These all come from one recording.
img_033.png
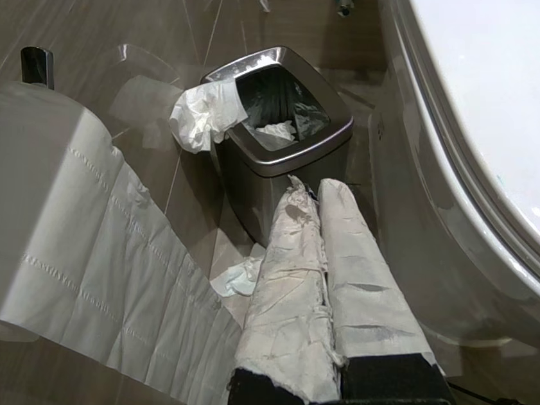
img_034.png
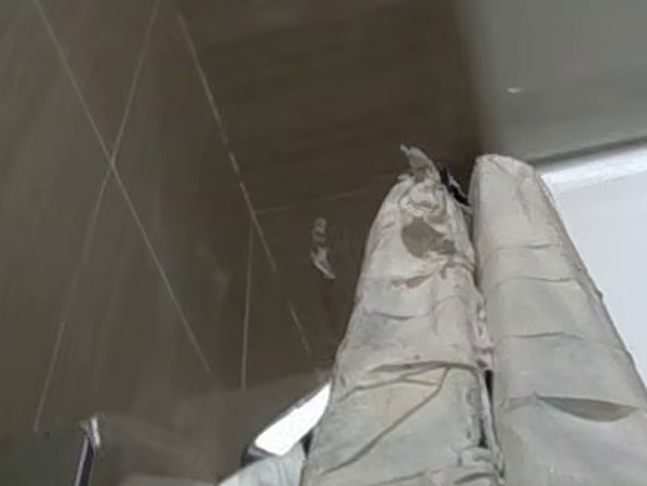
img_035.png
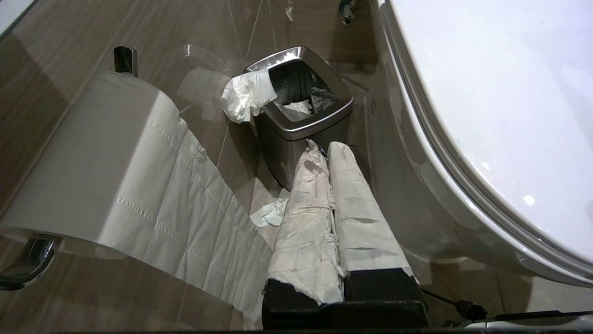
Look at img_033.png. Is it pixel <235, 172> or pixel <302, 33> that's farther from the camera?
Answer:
pixel <302, 33>
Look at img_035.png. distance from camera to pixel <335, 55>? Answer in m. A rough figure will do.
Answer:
1.06
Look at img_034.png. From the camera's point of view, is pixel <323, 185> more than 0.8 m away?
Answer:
yes
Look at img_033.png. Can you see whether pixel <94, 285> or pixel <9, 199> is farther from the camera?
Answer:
pixel <94, 285>
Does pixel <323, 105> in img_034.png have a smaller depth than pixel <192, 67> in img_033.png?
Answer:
no
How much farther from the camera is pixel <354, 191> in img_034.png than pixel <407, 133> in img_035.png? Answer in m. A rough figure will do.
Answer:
0.71
